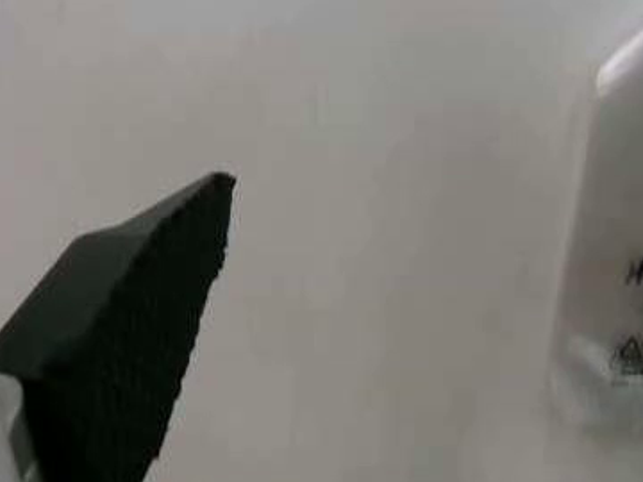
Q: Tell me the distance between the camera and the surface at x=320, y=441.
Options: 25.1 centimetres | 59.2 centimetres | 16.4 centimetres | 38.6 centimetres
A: 59.2 centimetres
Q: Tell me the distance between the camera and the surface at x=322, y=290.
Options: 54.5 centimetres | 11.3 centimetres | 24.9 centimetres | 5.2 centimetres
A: 54.5 centimetres
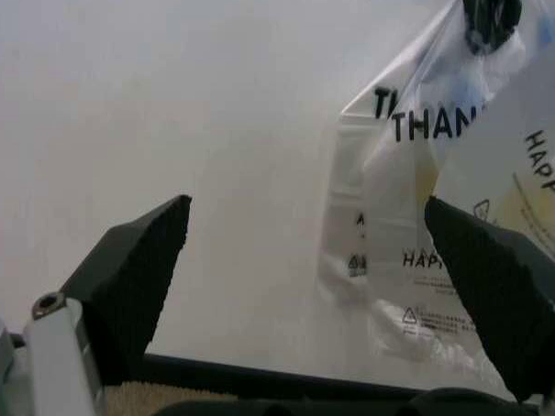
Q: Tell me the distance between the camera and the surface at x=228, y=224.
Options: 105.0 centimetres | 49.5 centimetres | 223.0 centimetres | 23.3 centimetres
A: 49.5 centimetres
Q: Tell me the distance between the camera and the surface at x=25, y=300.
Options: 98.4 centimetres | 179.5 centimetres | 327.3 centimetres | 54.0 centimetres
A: 54.0 centimetres
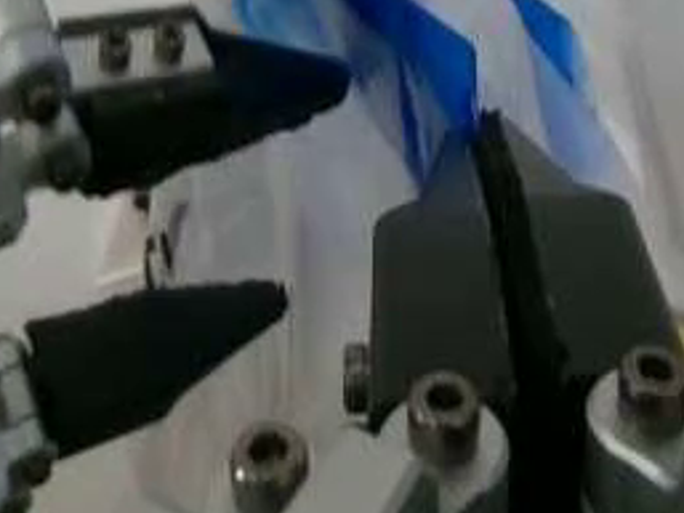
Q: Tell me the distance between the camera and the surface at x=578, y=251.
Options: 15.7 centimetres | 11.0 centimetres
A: 11.0 centimetres
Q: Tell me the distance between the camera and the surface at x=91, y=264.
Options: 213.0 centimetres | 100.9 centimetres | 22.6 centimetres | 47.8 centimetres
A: 47.8 centimetres
